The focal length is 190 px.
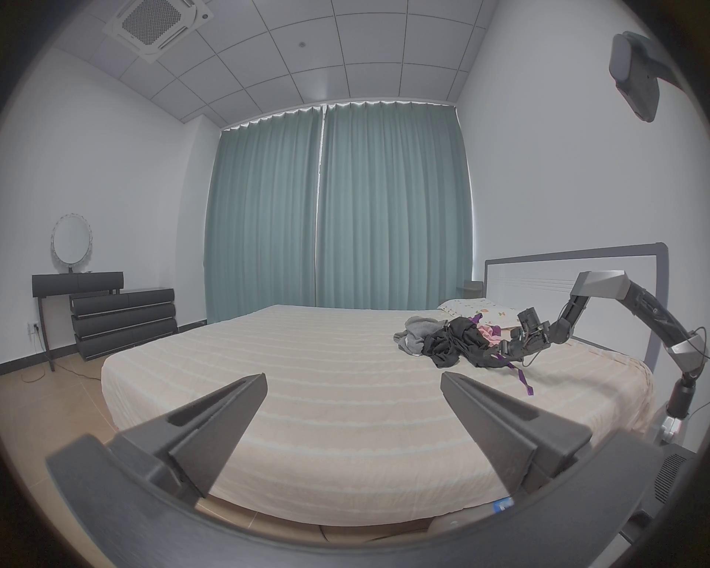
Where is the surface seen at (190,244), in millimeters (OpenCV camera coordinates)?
(-2084, -497, 1952)

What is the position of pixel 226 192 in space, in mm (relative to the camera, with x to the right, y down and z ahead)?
(-1686, -1216, 2097)

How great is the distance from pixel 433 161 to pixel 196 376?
2.560m

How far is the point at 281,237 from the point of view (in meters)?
2.057

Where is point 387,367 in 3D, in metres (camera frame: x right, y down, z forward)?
(0.112, 0.280, 0.611)

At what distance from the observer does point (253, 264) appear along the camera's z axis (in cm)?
211.2

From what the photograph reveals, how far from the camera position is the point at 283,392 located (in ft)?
1.473

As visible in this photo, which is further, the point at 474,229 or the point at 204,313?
the point at 204,313

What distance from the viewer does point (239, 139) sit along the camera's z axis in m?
2.053

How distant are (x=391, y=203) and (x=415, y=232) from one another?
39.4 cm

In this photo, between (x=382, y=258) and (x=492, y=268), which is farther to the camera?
(x=382, y=258)

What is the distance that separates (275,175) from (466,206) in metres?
2.229

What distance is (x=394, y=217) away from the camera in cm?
192.3

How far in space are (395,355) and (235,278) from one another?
220.8cm

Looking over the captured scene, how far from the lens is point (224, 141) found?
2.079m

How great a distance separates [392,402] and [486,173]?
6.642 feet

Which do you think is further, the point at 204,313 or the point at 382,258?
the point at 204,313

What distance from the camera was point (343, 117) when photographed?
1.893m

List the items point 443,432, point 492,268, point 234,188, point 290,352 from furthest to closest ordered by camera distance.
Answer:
point 234,188 > point 492,268 > point 290,352 > point 443,432

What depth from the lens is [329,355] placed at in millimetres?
695

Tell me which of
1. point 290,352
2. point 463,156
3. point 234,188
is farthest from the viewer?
point 234,188

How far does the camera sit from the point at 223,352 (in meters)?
0.630

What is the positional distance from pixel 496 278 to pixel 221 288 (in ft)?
9.895
